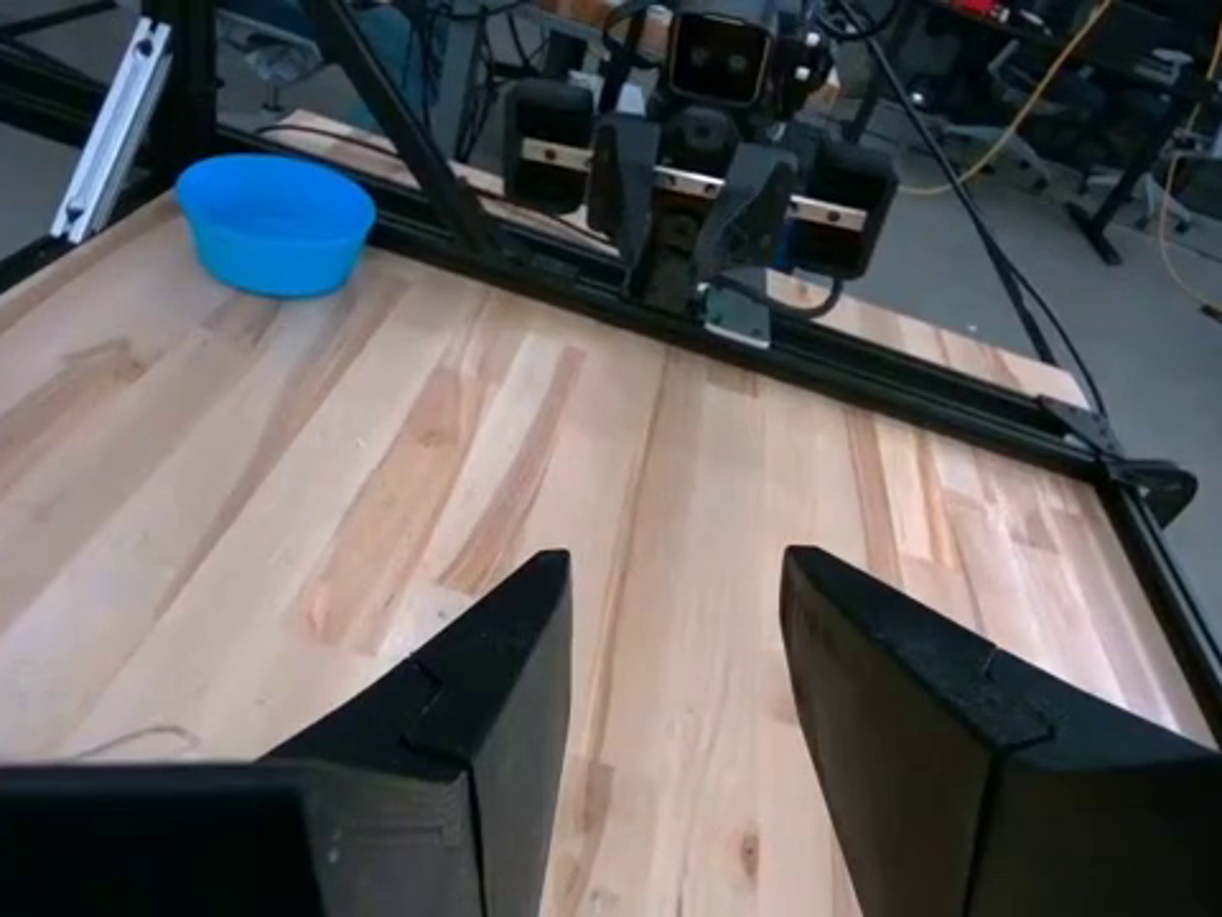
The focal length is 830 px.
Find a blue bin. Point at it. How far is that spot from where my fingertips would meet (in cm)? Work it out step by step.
Where the fingertips would meet: pixel (699, 597), depth ≈ 10.9 cm
Blue bin: pixel (278, 215), depth ≈ 56.1 cm
Ahead = object depth − fingertip depth = 56.1 − 10.9 = 45.2 cm
Right of the fingertips ≈ -24.1 cm
Down from the fingertips ≈ -18.1 cm
Total distance = √(ahead² + right² + down²) = √(45.2² + (-24.1)² + (-18.1)²) = 54.3 cm
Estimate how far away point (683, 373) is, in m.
0.592
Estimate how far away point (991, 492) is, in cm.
59.0
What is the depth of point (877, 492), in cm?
55.1
